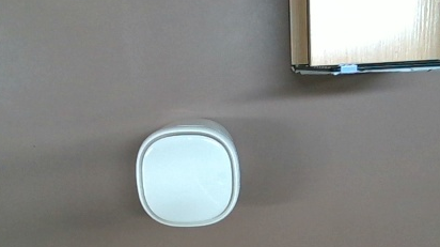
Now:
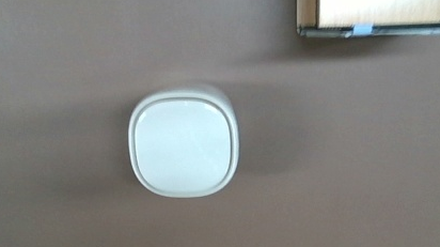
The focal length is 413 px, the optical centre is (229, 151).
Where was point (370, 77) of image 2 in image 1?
[361, 111]
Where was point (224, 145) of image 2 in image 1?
[226, 176]
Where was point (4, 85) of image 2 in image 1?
[19, 124]
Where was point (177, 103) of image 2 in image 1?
[182, 137]
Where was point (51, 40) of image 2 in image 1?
[64, 82]
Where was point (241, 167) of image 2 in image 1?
[243, 198]
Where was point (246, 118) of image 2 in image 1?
[246, 151]
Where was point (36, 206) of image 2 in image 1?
[46, 240]
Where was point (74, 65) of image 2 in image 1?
[84, 105]
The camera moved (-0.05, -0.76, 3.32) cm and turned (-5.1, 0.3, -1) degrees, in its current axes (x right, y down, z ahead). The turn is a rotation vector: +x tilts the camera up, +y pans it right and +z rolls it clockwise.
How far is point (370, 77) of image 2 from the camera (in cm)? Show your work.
In image 1: (361, 111)
Lens distortion: small
With the camera's turn undone = (361, 111) rotated by (5.1, -0.3, 1) degrees = (361, 76)
Parallax in x = 361 - 370 = -9 px, too small to triangulate
Depth by eye ≈ 60.6 cm
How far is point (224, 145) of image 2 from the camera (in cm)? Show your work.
In image 1: (226, 176)
Lens distortion: small
With the camera's turn undone = (226, 176) rotated by (5.1, -0.3, 1) degrees = (224, 139)
Parallax in y = 139 - 145 = -6 px, too small to triangulate
Depth by eye ≈ 48.7 cm
